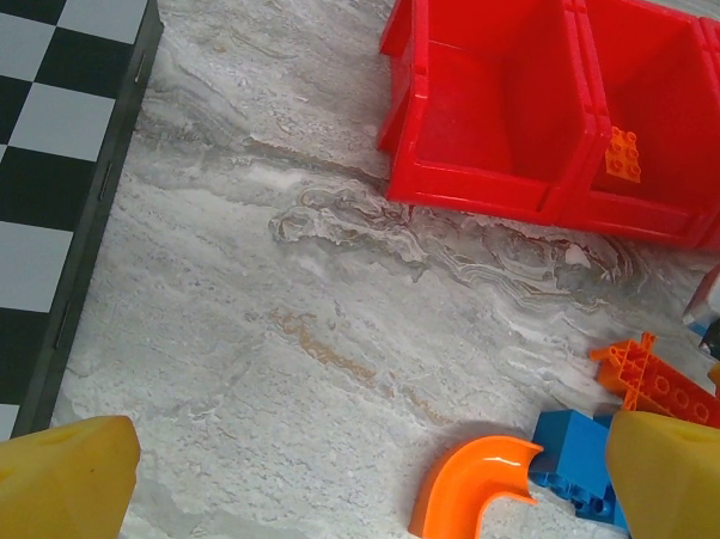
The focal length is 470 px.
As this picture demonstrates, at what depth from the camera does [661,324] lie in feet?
1.146

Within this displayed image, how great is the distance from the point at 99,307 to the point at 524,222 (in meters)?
0.285

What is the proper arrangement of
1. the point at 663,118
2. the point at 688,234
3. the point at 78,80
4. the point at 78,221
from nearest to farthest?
1. the point at 78,221
2. the point at 78,80
3. the point at 688,234
4. the point at 663,118

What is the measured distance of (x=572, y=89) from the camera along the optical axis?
0.300 m

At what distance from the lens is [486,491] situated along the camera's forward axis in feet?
0.854

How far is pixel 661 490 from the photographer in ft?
0.253

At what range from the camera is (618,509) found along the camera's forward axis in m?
0.256

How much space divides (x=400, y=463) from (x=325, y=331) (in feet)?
0.281

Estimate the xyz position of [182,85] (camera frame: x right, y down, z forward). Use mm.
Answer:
(-119, -123, 311)

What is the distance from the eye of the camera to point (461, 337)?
30.2 centimetres

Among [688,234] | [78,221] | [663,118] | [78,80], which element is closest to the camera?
[78,221]

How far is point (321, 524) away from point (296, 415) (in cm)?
5.7

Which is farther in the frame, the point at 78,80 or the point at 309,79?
the point at 309,79

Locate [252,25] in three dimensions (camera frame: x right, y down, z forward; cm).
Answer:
(-7.9, -18.1, 34.3)

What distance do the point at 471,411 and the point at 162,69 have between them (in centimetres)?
29.9

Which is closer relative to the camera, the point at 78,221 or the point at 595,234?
the point at 78,221

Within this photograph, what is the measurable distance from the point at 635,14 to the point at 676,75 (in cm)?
5.9

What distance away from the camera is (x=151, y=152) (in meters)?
0.289

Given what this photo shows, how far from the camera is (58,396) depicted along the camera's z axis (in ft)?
0.762

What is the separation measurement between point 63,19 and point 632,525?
0.334m

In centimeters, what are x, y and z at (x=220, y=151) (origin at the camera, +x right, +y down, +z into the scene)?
(-9.0, -7.6, 30.2)

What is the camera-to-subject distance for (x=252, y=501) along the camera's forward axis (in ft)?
0.787

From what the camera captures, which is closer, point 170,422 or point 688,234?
point 170,422
